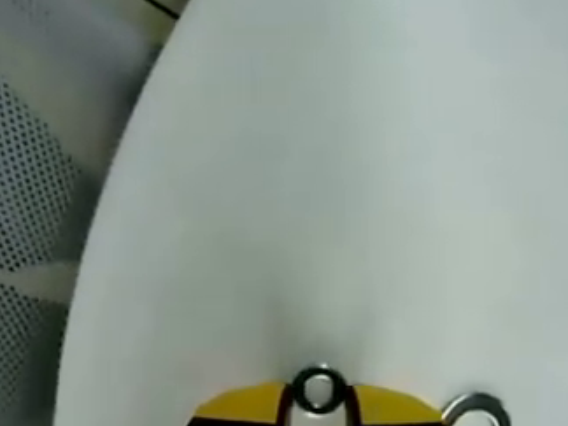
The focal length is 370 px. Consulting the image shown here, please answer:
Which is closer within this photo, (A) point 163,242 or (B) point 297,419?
(B) point 297,419

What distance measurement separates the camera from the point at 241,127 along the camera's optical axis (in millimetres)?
150

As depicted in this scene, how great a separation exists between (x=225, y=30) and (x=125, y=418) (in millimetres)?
177

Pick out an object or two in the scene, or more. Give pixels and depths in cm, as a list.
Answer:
- small washer [321,391]: 11.6 cm

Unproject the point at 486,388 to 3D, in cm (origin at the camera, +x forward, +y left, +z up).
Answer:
(11.3, -7.5, -6.5)

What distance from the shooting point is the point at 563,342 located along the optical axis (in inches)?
4.57

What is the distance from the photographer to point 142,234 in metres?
0.136

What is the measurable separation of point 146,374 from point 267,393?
0.052m

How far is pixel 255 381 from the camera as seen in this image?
0.118 metres

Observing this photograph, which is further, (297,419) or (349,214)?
(349,214)

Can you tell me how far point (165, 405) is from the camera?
115 mm

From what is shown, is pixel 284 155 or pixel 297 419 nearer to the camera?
pixel 297 419

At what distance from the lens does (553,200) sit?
136 mm

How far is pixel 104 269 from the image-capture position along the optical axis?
0.132m

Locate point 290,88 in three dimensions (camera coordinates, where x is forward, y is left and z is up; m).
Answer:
(0.155, -0.002, 0.054)

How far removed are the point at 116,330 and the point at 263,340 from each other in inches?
2.20

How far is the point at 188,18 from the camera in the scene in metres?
0.174

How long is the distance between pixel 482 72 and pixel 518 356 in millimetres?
134
